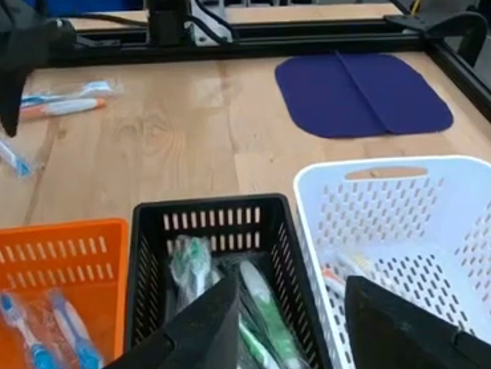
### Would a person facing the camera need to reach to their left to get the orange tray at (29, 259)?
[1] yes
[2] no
2

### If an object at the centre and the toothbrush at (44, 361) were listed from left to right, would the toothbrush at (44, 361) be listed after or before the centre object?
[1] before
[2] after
1

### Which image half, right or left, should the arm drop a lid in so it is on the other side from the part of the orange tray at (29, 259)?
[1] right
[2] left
1

